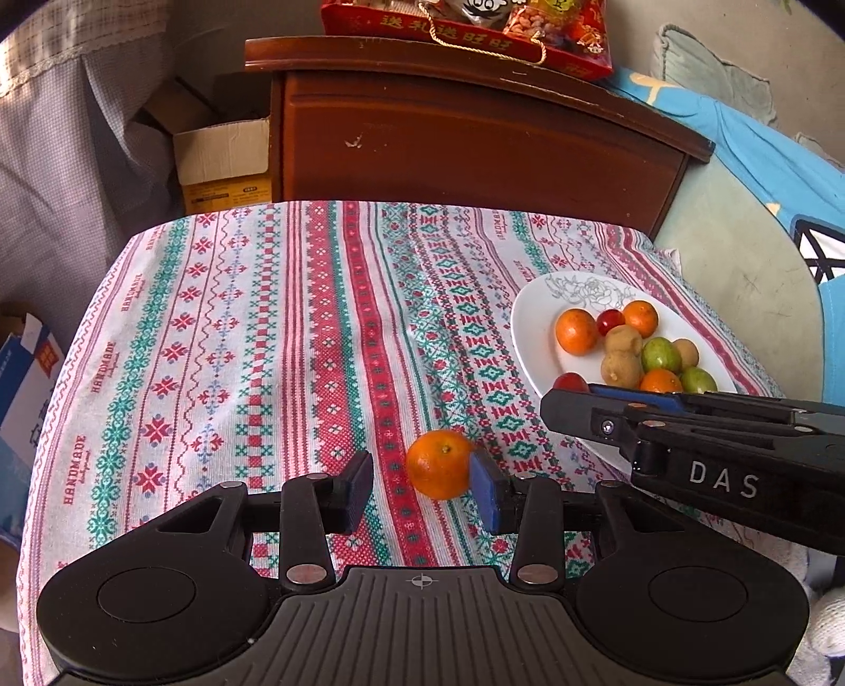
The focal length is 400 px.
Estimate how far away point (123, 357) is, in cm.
19.5
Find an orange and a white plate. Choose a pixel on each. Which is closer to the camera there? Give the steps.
Orange: pixel (438, 456), depth ≈ 16.6 cm
White plate: pixel (538, 306), depth ≈ 27.2 cm
Depths: 16.6 < 27.2
Answer: orange
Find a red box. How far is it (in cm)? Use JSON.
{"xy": [456, 31], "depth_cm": 37.4}
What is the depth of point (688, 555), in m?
0.06
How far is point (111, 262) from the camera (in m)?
0.35
